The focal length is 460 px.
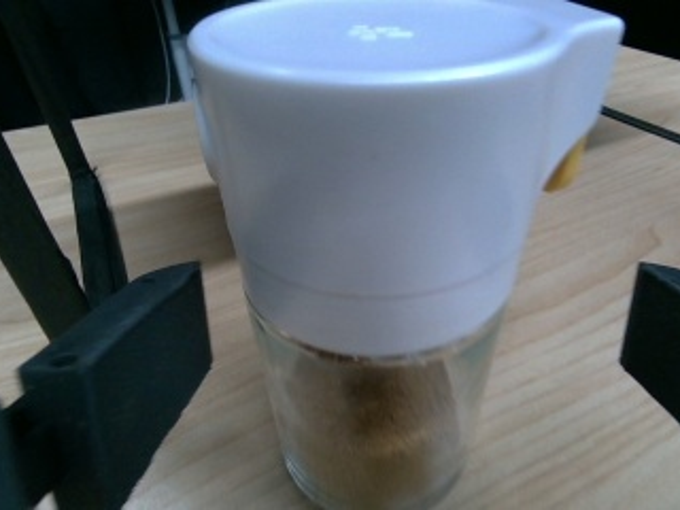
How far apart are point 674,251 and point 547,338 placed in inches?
3.07

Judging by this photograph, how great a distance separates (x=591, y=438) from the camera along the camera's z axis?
0.355 ft

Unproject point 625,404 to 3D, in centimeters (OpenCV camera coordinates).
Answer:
(7.5, 3.9, 11.6)

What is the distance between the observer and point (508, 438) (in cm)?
10.9

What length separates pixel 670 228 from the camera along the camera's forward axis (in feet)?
0.587

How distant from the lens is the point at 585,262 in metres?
0.161

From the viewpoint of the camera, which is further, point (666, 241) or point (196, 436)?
point (666, 241)

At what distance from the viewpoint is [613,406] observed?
0.115 meters

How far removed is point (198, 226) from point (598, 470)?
0.478ft

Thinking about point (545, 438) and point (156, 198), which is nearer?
point (545, 438)

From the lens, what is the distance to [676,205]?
0.192 m

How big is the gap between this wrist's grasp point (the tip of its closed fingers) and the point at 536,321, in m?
0.053

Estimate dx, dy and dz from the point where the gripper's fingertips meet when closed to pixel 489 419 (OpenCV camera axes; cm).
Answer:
(2.1, 3.3, 0.0)

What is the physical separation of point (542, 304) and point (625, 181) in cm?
10.6

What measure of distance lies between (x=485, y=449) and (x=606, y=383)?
0.042 m

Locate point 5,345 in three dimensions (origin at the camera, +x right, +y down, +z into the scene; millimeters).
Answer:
(-91, 25, 131)

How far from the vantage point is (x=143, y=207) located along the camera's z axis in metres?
0.185

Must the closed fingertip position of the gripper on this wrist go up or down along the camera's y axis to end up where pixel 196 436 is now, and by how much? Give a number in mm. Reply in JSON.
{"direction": "down", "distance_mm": 35}

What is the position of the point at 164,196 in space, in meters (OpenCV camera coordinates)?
(-0.070, -0.023, 0.190)

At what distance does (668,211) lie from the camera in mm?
188

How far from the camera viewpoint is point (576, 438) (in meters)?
0.108

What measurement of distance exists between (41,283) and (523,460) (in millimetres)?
115

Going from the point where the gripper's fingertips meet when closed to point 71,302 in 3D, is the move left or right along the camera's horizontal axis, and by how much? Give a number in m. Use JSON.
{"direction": "left", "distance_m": 0.074}
